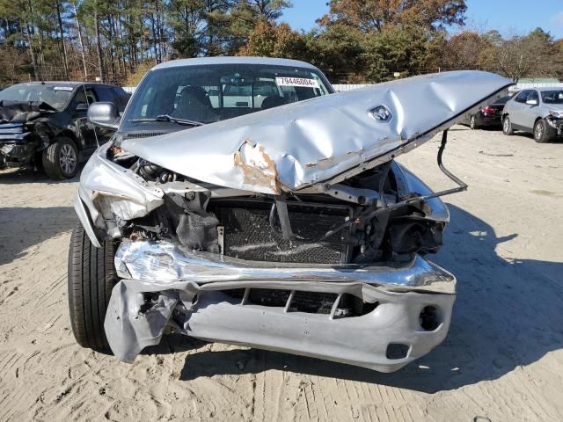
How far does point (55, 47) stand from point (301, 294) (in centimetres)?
4846

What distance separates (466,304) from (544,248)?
189 cm

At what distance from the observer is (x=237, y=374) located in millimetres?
2926

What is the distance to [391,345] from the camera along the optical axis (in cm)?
243

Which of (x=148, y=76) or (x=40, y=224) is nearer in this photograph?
(x=148, y=76)

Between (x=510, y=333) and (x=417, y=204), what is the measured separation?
1436 millimetres

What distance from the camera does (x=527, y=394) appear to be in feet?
9.13

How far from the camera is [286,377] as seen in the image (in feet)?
9.54

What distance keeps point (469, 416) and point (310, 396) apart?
863 millimetres

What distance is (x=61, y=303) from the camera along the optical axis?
12.5 feet

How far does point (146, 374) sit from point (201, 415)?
0.54m

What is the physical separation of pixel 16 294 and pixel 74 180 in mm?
5080

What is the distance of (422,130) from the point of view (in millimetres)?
2328

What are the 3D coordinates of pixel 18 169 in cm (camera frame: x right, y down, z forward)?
(-516, -82, 946)

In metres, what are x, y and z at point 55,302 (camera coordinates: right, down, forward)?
(-1.80, 0.73, 3.83)

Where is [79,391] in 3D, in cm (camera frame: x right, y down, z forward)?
(-115, 103, 273)

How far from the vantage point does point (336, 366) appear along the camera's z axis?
9.96 ft

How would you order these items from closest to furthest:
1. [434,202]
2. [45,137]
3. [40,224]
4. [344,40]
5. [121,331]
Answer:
[121,331] → [434,202] → [40,224] → [45,137] → [344,40]

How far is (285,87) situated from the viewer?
13.9ft

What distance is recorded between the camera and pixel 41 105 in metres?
8.42

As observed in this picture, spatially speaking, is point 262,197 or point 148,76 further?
point 148,76

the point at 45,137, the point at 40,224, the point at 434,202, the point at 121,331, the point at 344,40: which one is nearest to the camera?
the point at 121,331
